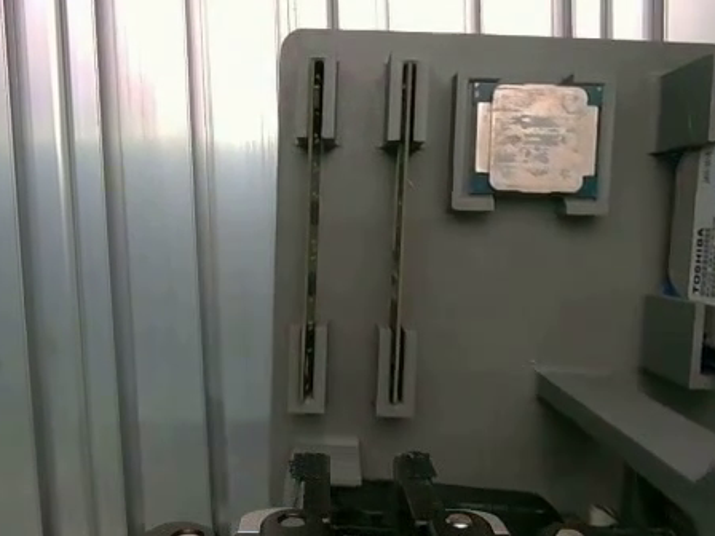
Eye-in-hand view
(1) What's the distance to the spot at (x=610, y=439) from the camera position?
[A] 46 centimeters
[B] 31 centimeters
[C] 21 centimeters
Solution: [C]
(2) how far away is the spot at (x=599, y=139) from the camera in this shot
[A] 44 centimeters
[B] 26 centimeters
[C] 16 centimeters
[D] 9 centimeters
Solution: [B]
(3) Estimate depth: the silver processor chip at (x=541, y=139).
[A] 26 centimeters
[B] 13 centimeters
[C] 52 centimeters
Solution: [A]
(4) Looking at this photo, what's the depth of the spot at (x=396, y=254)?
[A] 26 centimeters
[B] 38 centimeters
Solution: [A]
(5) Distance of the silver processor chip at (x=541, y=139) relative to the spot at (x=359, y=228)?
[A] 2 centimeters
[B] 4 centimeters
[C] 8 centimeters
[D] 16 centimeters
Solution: [C]
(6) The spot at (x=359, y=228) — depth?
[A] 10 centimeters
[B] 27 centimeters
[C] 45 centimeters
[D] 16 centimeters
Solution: [B]
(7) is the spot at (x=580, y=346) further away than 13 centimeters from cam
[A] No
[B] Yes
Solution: [B]
